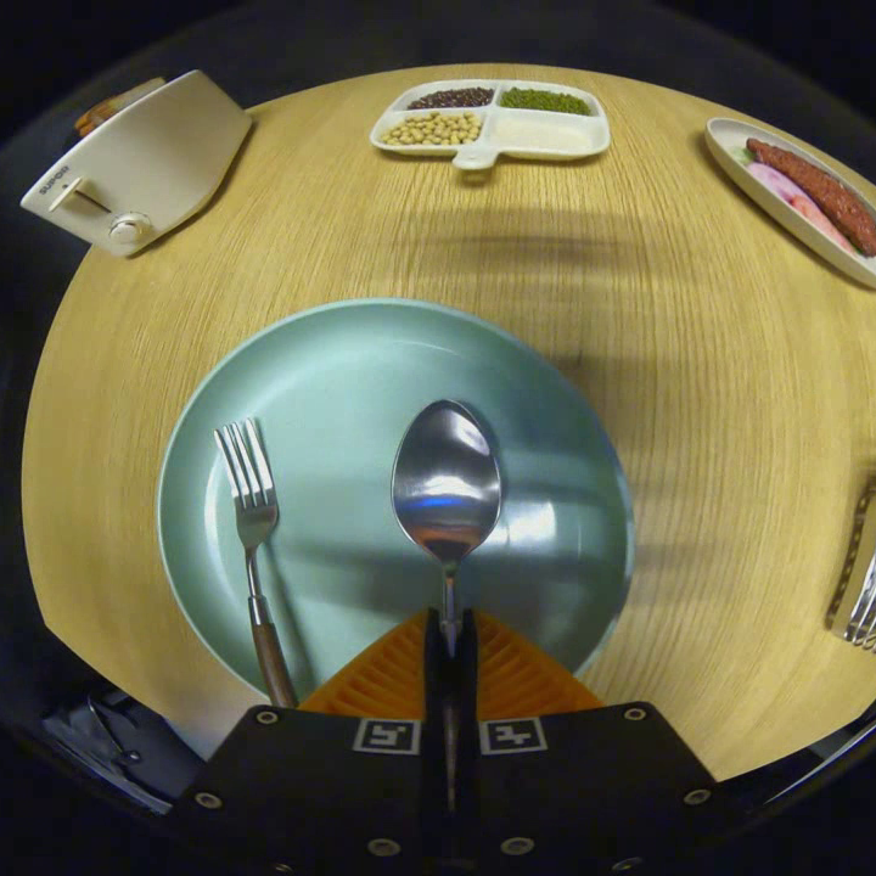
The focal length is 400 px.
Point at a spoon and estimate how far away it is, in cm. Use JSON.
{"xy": [444, 466], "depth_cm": 15.4}
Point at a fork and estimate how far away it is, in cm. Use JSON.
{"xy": [239, 442], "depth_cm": 17.6}
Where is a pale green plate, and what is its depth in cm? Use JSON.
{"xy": [336, 375], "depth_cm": 17.3}
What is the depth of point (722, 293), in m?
0.154
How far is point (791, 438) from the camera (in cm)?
14.4
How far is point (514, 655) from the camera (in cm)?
10.7
